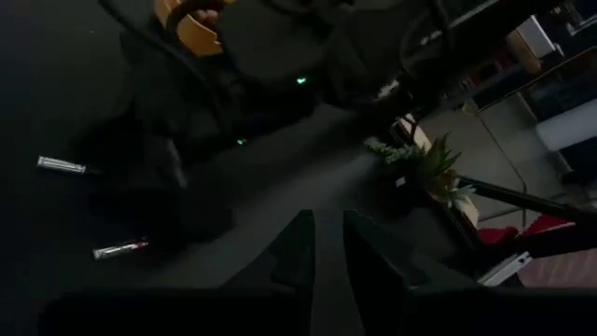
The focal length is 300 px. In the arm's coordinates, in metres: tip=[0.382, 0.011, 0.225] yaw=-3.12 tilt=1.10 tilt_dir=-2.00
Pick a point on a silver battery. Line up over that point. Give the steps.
Silver battery: pixel (47, 162)
Spot straight below the gripper: (141, 304)
Error right in the image ≈ -0.102 m
Error up in the image ≈ 0.097 m
Image right, in the arm's axes = (cos(yaw), sin(yaw)) = (cos(-3.12), sin(-3.12)) = (-1.000, -0.022)
Image up, in the arm's axes = (-sin(yaw), cos(yaw)) = (0.022, -1.000)
Move = error right × image right + error up × image up = -0.102 × (-1.000, -0.022) + 0.097 × (0.022, -1.000) = (0.104, -0.095) m
New position = tip + move = (0.382, 0.011) + (0.104, -0.095) = (0.486, -0.084) m
Length of the move = √(0.104² + (-0.095)²) = 0.141 m
Lined up before moving (within 0.02 m)? 0.141 ≥ 0.02, so no
